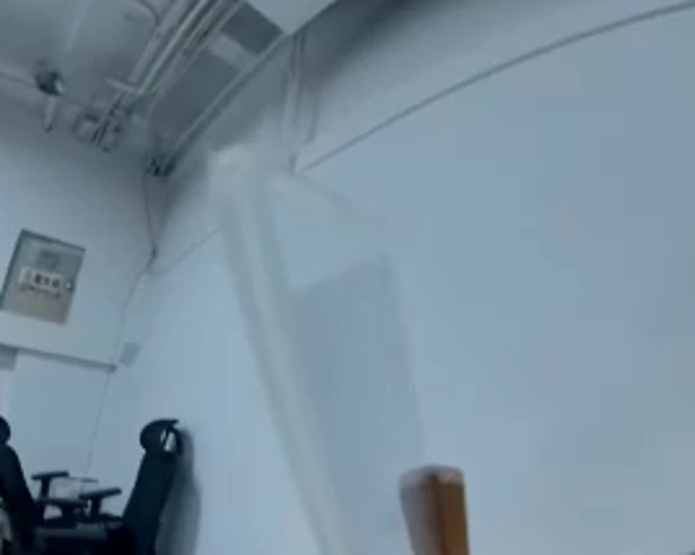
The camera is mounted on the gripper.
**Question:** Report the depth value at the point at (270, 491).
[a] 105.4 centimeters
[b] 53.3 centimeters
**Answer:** [a] 105.4 centimeters

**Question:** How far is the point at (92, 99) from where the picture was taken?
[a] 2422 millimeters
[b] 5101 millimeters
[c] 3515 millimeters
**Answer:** [a] 2422 millimeters

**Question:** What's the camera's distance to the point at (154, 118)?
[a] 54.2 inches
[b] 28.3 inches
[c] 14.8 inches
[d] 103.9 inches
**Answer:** [d] 103.9 inches

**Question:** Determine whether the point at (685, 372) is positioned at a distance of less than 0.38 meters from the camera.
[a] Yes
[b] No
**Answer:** [b] No

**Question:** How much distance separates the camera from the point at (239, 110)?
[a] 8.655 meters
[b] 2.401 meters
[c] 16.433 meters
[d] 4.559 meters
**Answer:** [b] 2.401 meters

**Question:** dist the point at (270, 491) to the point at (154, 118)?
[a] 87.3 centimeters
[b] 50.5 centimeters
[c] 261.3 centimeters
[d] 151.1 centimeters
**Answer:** [c] 261.3 centimeters

